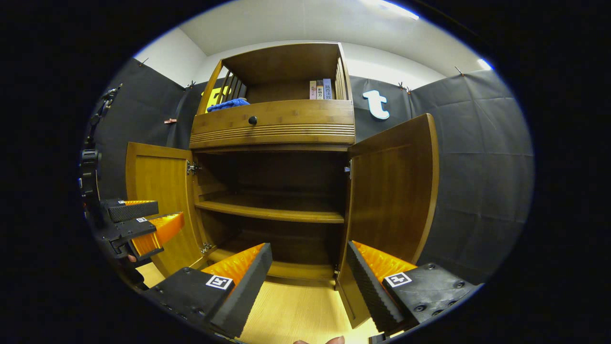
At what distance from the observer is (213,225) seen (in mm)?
571

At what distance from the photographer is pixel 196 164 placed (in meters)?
0.481

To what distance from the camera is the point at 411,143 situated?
0.472 feet

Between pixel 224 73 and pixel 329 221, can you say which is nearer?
pixel 329 221

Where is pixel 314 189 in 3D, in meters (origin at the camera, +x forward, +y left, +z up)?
(0.821, -0.048, -0.105)

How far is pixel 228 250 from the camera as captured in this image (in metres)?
0.572

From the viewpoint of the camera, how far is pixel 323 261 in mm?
554

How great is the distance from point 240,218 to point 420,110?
1.592m

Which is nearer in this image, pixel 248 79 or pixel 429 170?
pixel 429 170

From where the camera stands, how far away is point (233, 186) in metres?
0.792

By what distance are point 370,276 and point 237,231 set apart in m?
0.910

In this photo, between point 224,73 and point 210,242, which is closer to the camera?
point 210,242

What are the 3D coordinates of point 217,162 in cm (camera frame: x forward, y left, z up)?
(63.2, 41.2, 5.4)

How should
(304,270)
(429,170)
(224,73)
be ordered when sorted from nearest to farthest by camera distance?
1. (429,170)
2. (304,270)
3. (224,73)

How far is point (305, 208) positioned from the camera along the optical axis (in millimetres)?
536

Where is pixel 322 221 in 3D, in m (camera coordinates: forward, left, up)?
(0.412, -0.050, -0.160)

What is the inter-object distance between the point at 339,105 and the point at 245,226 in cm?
87.5

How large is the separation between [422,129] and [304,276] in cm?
60.6

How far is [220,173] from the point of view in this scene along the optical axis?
0.664 m

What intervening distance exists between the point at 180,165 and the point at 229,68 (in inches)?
24.38

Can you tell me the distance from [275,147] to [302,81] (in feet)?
2.192

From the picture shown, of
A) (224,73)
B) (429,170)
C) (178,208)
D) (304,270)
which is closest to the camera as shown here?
(429,170)

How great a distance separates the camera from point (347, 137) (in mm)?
395
